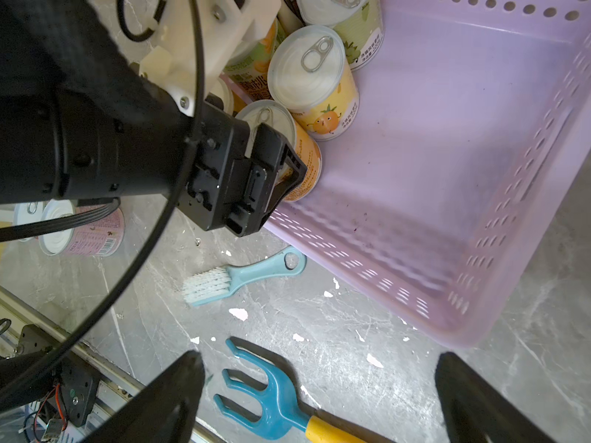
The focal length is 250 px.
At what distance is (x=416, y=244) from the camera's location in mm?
224

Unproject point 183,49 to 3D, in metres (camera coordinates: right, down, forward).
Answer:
(-0.059, -0.086, 0.139)

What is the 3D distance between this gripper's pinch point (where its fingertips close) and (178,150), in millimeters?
121

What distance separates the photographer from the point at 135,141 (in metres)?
0.122

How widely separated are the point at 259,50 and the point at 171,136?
147 mm

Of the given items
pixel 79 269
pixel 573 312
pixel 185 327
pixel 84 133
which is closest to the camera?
pixel 84 133

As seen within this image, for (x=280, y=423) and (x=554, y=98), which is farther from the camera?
(x=280, y=423)

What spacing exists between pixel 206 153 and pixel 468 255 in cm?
21.6

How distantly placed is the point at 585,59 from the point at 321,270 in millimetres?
253

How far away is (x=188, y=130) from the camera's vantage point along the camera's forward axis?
0.144 m

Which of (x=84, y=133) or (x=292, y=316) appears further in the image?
(x=292, y=316)

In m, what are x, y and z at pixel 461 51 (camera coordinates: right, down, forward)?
(0.159, -0.151, 0.228)

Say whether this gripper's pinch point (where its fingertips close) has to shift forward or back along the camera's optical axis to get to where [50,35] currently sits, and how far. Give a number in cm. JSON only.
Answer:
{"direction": "back", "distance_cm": 2.0}

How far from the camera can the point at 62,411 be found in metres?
0.376

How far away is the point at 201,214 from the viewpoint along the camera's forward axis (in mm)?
154

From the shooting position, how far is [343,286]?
0.819 ft

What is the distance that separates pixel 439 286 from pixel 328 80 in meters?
0.195

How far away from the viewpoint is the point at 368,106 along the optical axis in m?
0.260

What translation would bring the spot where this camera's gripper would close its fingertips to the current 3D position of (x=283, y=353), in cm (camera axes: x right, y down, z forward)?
(-1.9, 8.1, 17.2)

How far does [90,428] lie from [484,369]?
0.499 metres

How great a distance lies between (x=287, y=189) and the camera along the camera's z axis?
0.216m

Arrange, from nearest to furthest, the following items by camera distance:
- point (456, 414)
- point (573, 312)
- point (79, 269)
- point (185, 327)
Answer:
point (456, 414), point (573, 312), point (185, 327), point (79, 269)

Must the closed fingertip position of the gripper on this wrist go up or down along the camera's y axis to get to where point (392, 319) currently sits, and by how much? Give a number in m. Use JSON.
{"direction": "down", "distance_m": 0.035}

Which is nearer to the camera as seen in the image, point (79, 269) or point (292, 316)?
point (292, 316)

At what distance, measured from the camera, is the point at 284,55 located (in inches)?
9.33

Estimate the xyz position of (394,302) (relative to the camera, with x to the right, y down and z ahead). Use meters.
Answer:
(0.064, 0.049, 0.156)
